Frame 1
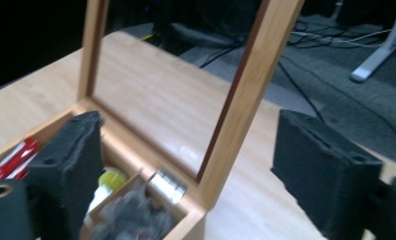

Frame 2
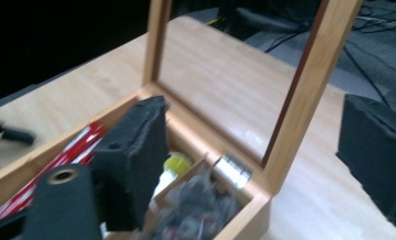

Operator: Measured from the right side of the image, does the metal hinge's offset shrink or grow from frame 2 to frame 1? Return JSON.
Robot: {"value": "grow"}
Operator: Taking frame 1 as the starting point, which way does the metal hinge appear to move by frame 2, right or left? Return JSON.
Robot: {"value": "right"}
